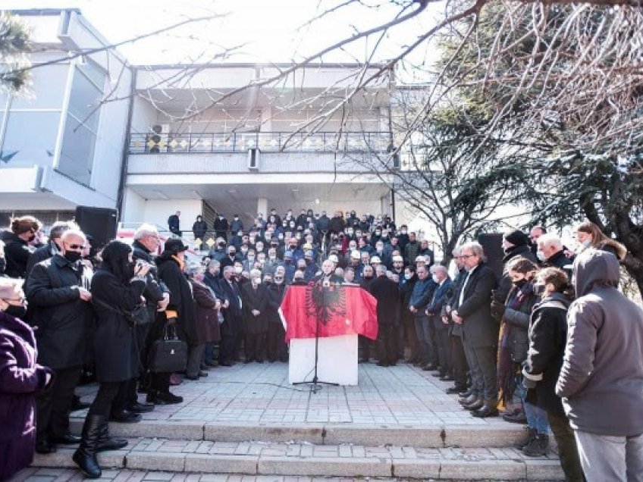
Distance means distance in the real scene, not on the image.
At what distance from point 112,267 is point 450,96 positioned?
3.45m

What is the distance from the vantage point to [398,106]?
13031 mm

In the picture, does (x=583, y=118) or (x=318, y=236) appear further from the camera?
(x=318, y=236)

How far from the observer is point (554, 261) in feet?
15.2

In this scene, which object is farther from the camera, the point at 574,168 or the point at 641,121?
the point at 574,168

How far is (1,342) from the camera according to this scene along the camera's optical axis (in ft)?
9.56

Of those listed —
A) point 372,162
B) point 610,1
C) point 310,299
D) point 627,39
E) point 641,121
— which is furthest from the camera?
point 372,162

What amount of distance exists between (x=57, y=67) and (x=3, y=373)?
55.2ft

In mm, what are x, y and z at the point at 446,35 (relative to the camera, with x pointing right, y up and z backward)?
(1150, 1880, -3812)

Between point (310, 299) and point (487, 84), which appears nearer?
point (487, 84)

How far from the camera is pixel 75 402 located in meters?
4.64

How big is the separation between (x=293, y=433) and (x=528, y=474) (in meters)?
2.15

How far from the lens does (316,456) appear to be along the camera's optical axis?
3.80 meters

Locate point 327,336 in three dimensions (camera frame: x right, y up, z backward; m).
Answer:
(0.09, -1.40, -6.11)

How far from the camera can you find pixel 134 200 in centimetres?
2034

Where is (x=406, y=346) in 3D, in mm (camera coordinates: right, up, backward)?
(1882, -2354, -9266)

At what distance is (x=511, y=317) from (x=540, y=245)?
1112 mm

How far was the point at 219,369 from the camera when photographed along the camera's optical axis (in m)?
7.60

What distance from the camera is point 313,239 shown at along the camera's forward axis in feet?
50.2

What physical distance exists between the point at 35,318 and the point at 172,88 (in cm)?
255

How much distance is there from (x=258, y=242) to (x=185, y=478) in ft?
33.7

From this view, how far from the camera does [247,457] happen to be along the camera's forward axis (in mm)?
3756

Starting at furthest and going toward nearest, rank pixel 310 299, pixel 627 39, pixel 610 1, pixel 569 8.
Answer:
pixel 310 299 > pixel 569 8 > pixel 627 39 > pixel 610 1
